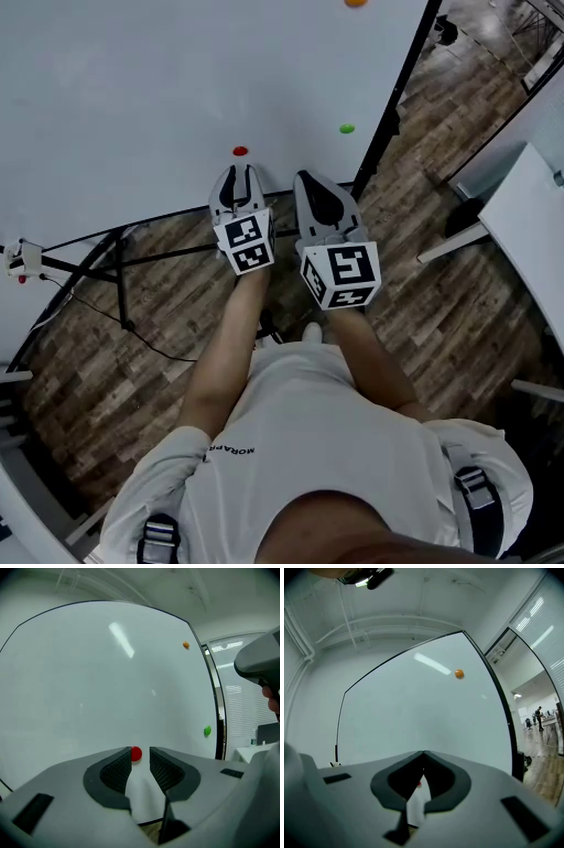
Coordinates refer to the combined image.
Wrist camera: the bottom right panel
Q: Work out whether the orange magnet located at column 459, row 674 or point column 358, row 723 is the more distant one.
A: Point column 358, row 723
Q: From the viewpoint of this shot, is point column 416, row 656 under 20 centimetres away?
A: No
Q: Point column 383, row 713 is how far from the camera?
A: 34.0 centimetres
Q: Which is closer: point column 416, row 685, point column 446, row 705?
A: Point column 446, row 705
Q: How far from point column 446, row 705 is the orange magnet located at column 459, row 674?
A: 11.7 centimetres
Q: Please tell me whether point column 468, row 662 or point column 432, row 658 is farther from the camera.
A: Point column 432, row 658
